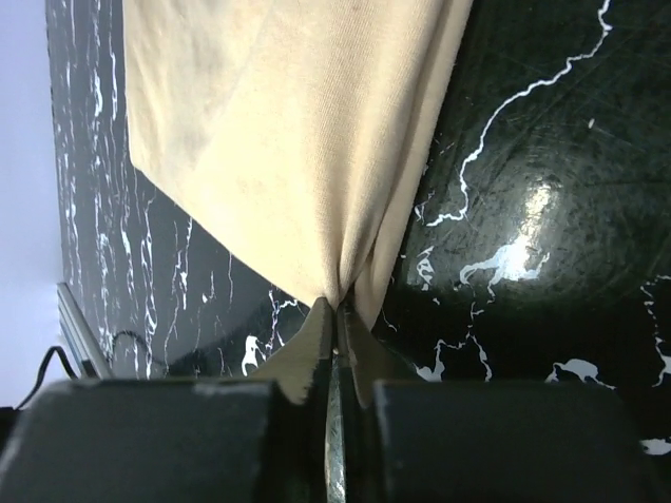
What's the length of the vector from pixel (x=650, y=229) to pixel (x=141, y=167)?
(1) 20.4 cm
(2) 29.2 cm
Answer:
2
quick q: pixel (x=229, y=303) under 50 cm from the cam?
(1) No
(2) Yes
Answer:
2
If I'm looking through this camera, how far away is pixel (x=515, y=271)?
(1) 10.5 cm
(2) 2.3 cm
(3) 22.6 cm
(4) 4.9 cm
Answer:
1
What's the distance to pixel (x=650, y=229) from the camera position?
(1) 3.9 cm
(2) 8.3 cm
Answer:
2
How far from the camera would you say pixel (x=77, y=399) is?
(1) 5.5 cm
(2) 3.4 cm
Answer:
2
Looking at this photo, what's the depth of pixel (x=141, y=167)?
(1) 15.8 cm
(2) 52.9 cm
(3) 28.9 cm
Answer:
3
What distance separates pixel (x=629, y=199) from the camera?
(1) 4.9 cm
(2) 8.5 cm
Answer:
2
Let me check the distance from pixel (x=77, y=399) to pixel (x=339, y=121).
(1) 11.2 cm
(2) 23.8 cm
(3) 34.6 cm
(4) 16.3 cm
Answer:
1
